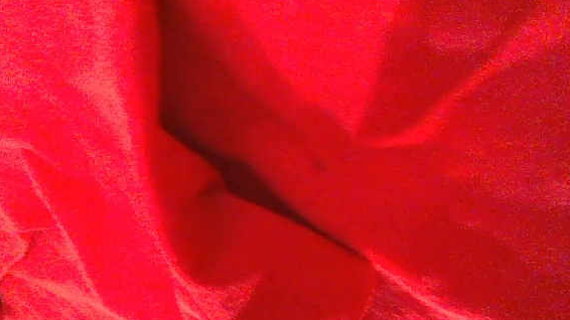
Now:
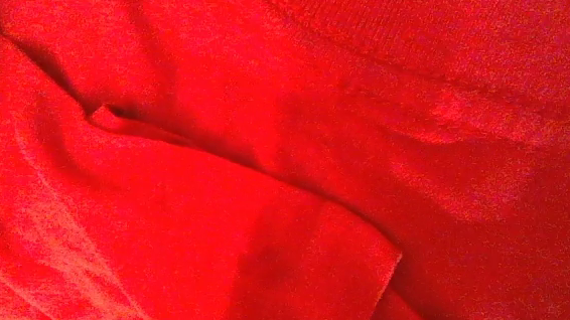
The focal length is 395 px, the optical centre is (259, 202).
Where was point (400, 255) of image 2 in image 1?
moved
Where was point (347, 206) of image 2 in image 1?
moved
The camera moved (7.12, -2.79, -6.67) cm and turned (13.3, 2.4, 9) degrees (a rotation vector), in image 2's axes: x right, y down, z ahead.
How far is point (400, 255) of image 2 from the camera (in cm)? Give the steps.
Same point in image 1: it moved, so can't triangulate
Depth ≈ 8.8 cm
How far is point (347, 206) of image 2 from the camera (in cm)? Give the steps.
Same point in image 1: it moved, so can't triangulate
Depth ≈ 9.2 cm
